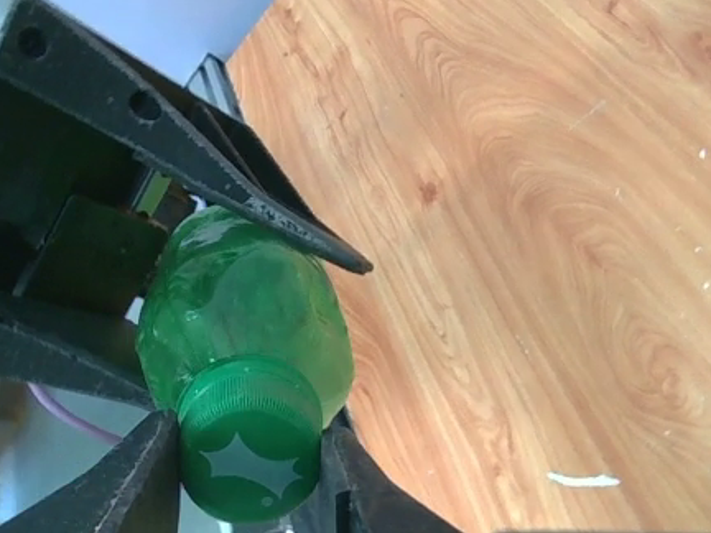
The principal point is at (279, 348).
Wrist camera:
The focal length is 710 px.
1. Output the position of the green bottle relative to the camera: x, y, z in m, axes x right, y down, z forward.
-0.008, 0.001, 0.159
